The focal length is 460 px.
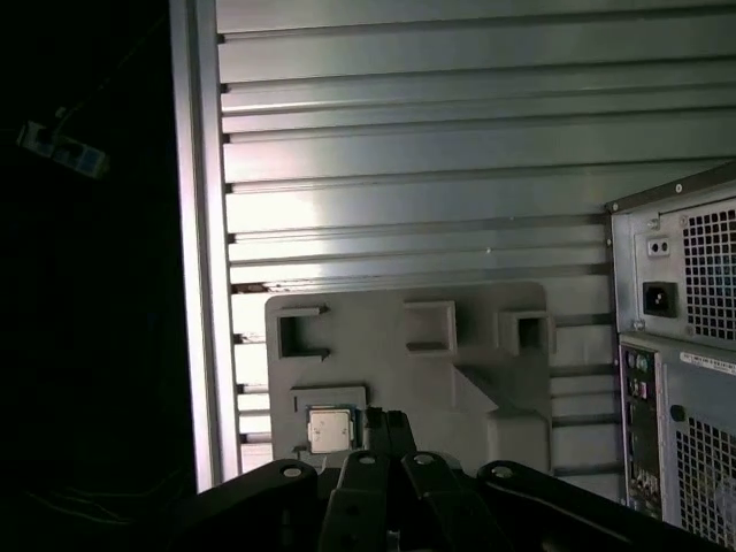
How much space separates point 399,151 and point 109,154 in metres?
1.122

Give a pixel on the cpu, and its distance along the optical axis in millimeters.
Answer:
(331, 431), 341 millimeters

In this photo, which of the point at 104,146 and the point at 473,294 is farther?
the point at 104,146

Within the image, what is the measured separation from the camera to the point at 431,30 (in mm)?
356

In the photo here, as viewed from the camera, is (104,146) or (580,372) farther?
(104,146)

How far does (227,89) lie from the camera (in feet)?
1.191

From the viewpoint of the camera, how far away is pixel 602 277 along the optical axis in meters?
0.356

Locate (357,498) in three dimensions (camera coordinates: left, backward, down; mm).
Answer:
(2, -93, 44)

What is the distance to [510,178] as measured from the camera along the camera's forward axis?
356 mm

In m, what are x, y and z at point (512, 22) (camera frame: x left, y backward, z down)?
(-0.115, -0.355, -0.206)

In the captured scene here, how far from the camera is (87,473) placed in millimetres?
1214

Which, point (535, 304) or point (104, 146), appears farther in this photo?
point (104, 146)

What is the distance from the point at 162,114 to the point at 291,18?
99.8 centimetres

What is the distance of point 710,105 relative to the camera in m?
0.351

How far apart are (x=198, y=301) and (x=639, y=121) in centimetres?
37.5

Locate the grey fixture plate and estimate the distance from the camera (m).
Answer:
(460, 380), 0.326 m

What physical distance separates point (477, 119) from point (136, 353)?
1.141 meters

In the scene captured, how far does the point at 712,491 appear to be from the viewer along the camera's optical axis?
0.848 feet

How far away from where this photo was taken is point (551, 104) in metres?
0.355
